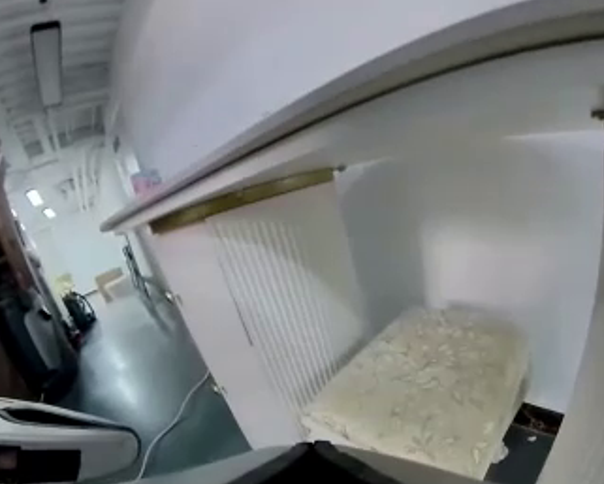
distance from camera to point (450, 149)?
~0.569 m
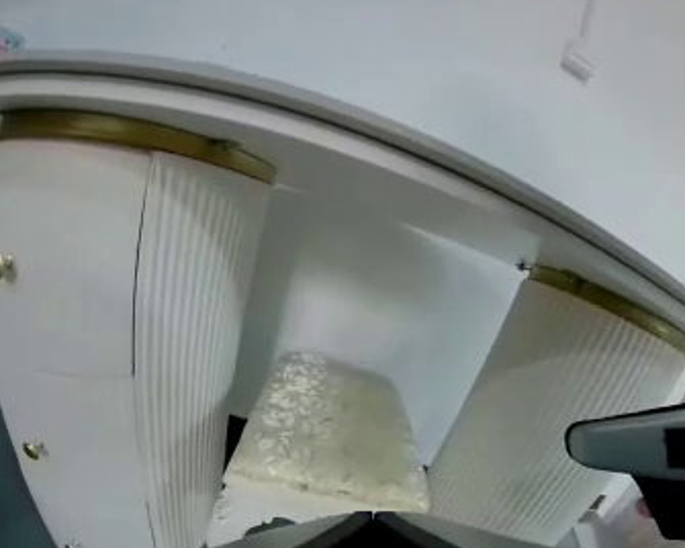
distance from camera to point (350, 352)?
~0.771 m
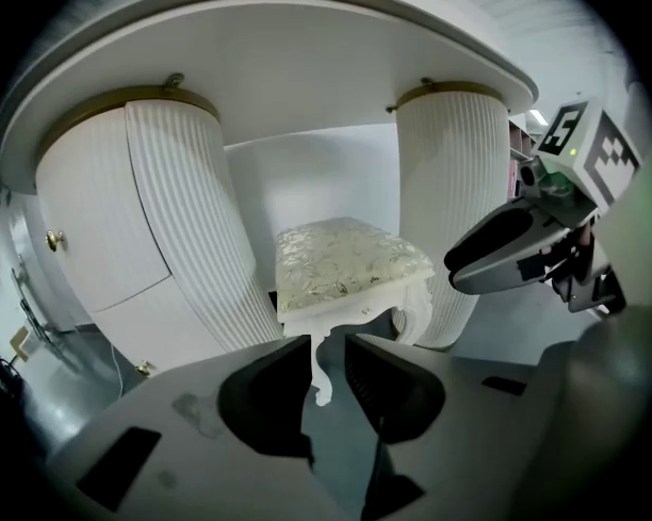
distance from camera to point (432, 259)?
~0.330 m
